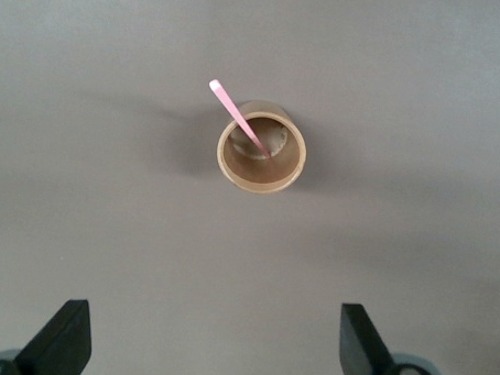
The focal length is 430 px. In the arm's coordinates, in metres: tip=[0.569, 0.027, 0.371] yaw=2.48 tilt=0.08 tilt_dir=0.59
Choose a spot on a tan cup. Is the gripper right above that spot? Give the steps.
Tan cup: at (256, 173)
Where the gripper would land: (242, 152)
Error right in the picture ≈ 0.016 m
Error up in the picture ≈ -0.014 m
Picture right, in the arm's axes = (cos(yaw), sin(yaw)) = (cos(2.48), sin(2.48)) = (-0.789, 0.614)
Picture up, in the arm's axes = (-sin(yaw), cos(yaw)) = (-0.614, -0.789)
Move = error right · picture right + error up · picture up = 0.016 · (-0.789, 0.614) + (-0.014) · (-0.614, -0.789) = (-0.004, 0.021) m
Target = tip + move = (0.569, 0.027) + (-0.004, 0.021) = (0.565, 0.048) m
Distance to move = √((-0.004)² + 0.021²) = 0.021 m
Lined up (within 0.02 m)? 0.021 ≥ 0.02, so no
